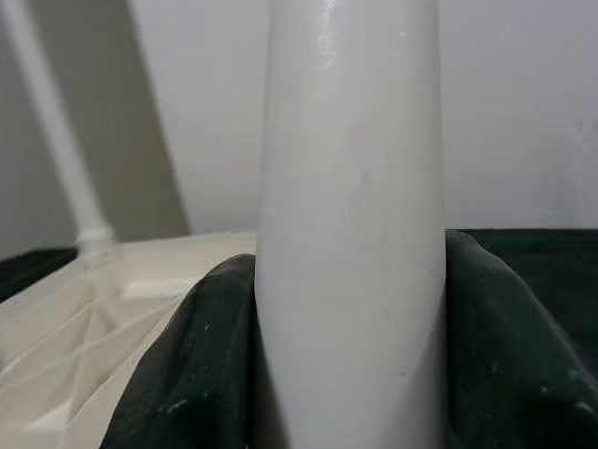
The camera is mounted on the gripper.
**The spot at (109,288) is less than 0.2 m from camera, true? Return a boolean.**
False

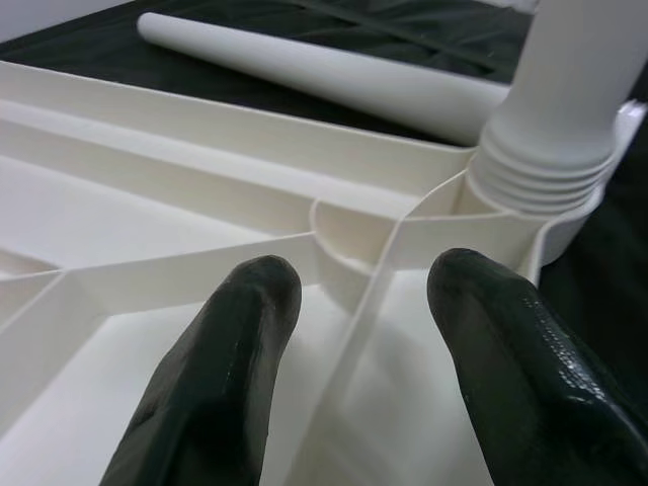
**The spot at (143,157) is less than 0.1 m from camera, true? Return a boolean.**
False

